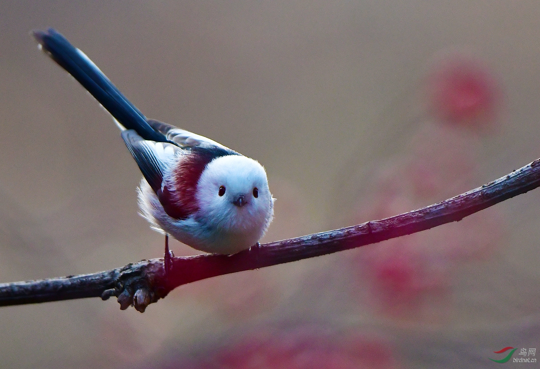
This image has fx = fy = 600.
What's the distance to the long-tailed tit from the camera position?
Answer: 9.2 inches
